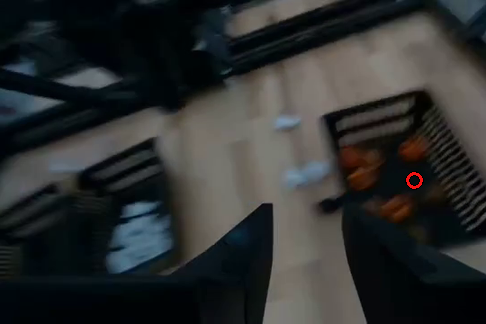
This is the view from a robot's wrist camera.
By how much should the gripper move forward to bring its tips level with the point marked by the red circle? 17.8 cm.
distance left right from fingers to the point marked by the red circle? 12.8 cm to the right.
